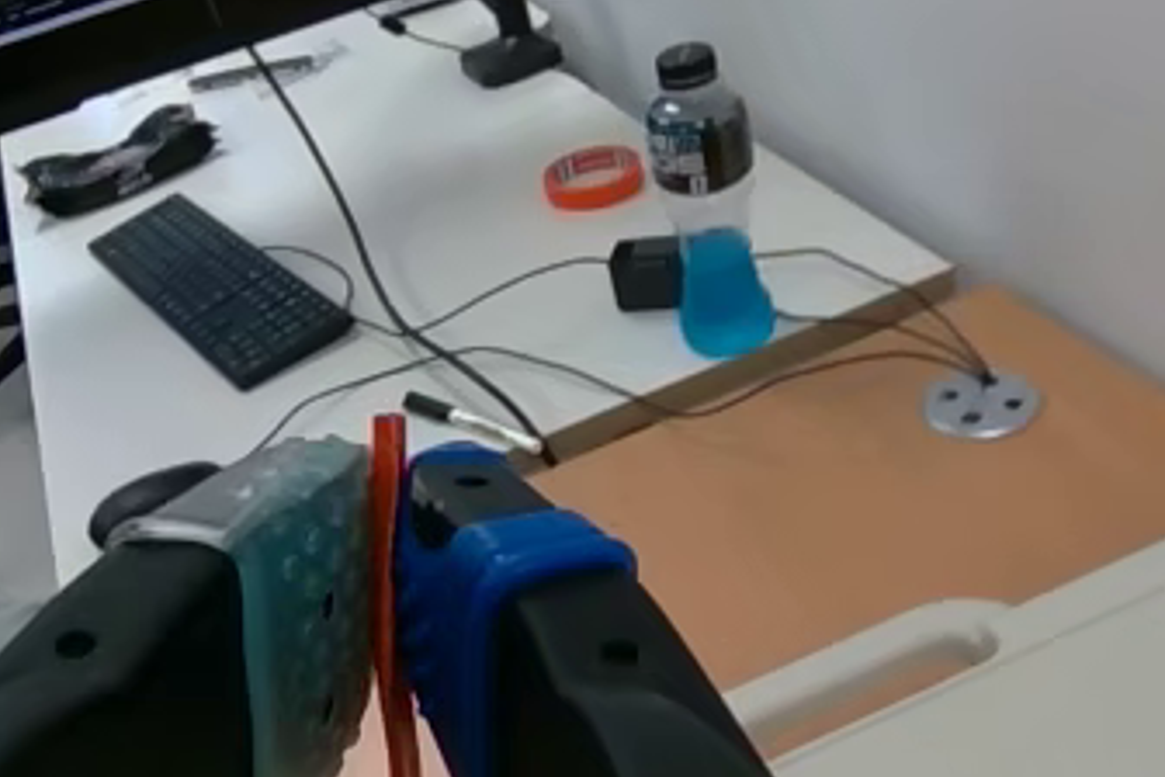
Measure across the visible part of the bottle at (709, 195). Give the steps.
Actual size ≈ 23.0 cm
Edge pixels: (688, 47), (732, 356)
Size in pixels = √((732 - 688)² + (356 - 47)²) = 312 px
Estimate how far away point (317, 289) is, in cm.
121.0
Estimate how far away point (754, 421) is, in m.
0.952
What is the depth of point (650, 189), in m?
1.256
